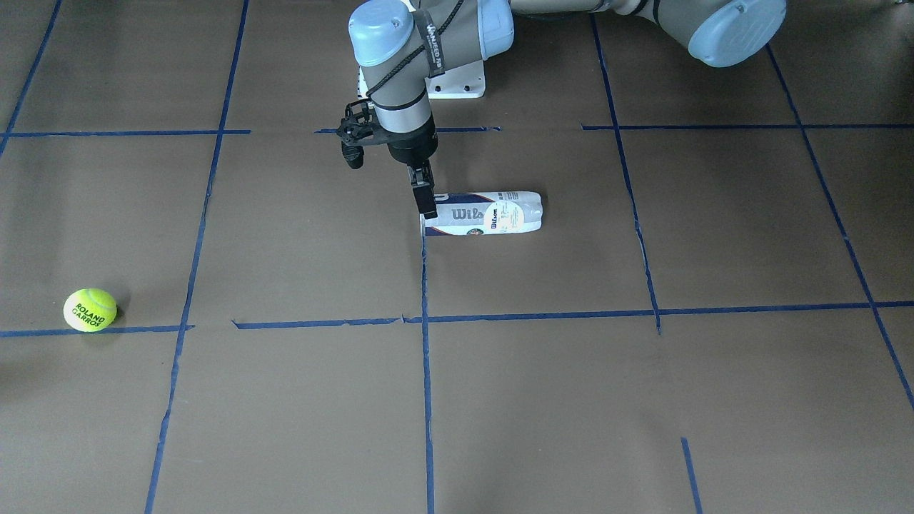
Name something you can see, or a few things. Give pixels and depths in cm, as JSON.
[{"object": "Wilson tennis ball can", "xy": [479, 213], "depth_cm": 85.7}, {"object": "Roland Garros tennis ball", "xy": [91, 310], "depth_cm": 76.1}]
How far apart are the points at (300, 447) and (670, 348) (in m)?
0.617
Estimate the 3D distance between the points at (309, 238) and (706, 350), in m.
0.716
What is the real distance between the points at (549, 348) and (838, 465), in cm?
47.5
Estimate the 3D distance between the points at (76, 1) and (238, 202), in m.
0.656
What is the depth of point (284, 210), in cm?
91.0
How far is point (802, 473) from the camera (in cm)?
75.6
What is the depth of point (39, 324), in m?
0.801
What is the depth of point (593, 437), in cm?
76.8
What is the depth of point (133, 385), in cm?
77.3
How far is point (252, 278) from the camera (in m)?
0.845
